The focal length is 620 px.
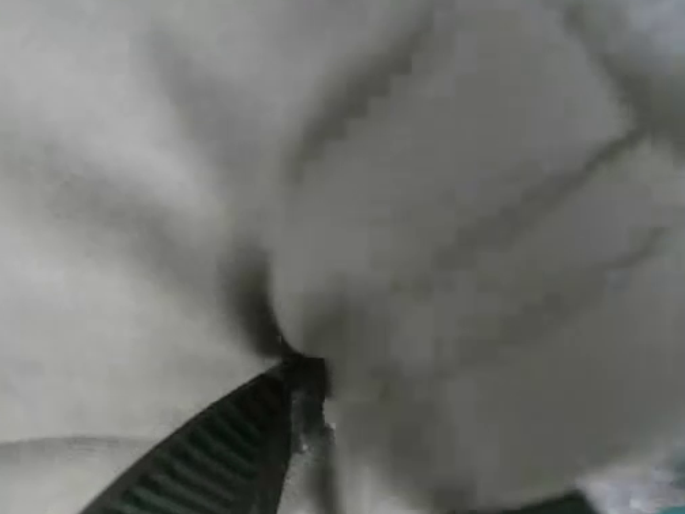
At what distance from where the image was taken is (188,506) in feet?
0.291

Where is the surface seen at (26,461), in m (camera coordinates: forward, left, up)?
(0.160, 0.082, -0.053)

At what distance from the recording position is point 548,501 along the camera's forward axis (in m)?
0.086

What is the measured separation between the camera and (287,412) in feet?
0.393

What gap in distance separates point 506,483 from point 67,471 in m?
0.119

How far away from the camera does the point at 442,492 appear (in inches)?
3.61

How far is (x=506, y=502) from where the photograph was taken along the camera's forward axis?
0.087 metres

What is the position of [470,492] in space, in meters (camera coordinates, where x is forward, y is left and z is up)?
(0.090, -0.019, -0.034)

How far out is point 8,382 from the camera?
15.2cm

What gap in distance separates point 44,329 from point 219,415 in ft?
0.203

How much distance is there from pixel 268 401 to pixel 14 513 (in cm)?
9.4

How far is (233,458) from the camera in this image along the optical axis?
100 mm

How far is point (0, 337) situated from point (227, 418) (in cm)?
7.2

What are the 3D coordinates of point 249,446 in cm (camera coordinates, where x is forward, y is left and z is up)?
(10.4, 1.6, -3.2)

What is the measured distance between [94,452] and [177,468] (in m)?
0.075

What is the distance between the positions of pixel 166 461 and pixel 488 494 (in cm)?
4.9

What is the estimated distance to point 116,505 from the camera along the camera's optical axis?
0.281 ft

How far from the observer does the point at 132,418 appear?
156 millimetres
